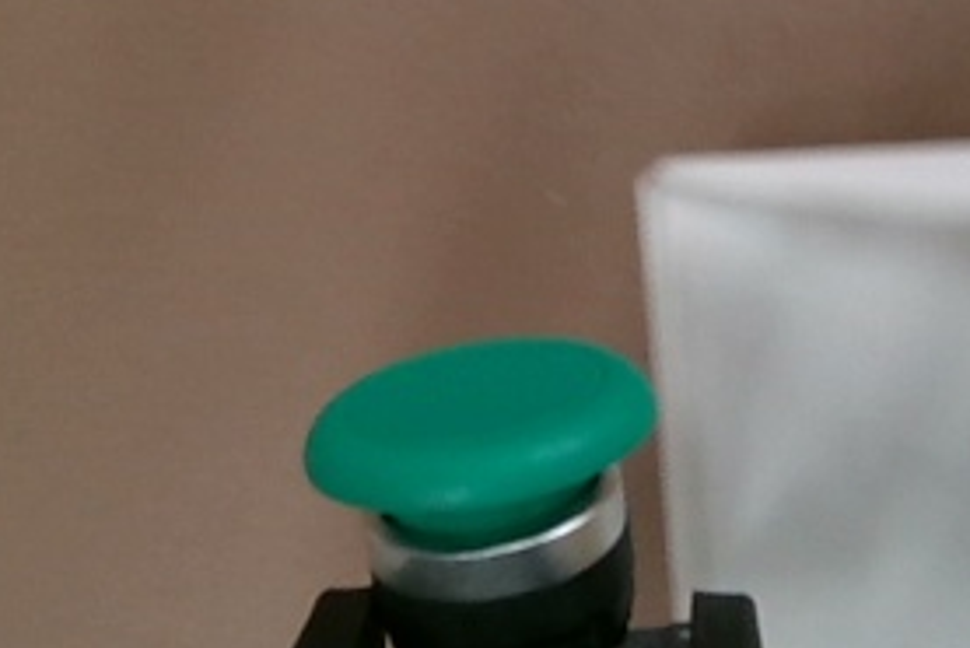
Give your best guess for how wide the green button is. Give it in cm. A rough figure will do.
4
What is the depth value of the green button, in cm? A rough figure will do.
14
